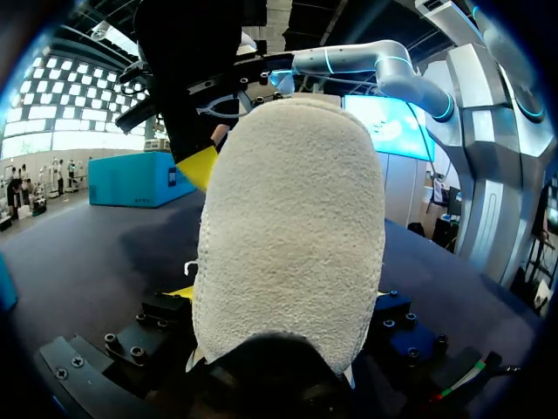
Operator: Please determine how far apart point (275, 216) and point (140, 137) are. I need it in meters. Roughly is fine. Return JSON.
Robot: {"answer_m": 5.96}
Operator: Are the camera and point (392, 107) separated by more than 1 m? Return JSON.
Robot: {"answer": true}
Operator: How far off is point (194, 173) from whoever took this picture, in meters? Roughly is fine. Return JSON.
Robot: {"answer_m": 0.08}
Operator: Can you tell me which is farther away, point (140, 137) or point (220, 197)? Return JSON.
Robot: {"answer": "point (140, 137)"}
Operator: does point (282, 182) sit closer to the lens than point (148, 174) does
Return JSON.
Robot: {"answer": true}
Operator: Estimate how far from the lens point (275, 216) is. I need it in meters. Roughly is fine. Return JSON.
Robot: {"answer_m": 0.05}
